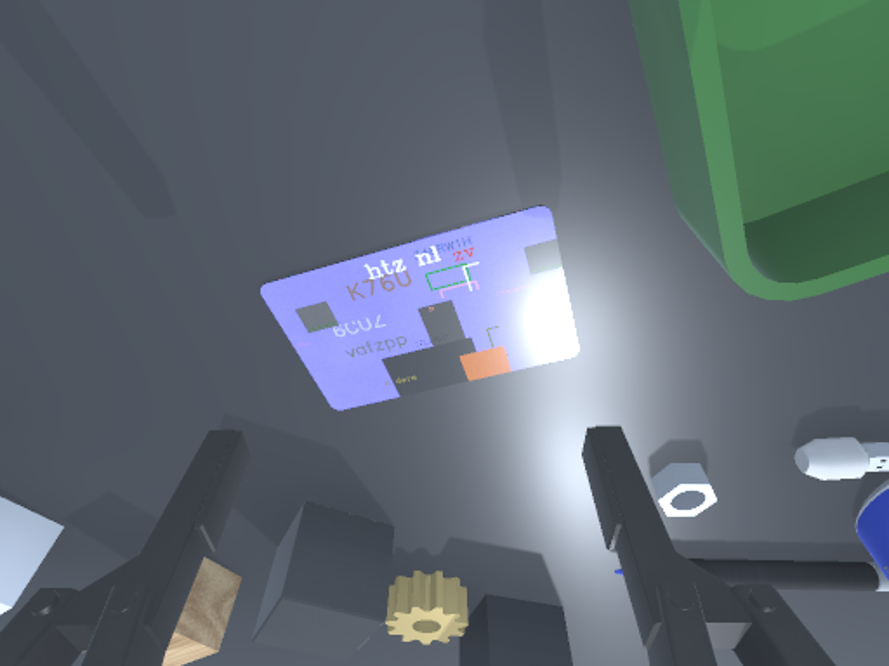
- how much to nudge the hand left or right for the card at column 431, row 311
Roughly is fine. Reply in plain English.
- 4 mm right, approximately.
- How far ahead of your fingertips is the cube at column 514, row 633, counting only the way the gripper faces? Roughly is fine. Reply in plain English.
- Still 23 mm.
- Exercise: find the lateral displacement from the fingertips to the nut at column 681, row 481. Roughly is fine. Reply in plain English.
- 95 mm right to line up with the nut at column 681, row 481.
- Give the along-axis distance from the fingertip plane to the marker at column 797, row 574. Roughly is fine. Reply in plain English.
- 31 mm along the approach axis.
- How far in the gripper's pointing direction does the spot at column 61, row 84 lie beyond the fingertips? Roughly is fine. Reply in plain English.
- Estimated 37 mm.
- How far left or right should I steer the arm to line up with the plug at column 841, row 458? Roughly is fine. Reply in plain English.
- Maybe 145 mm right.
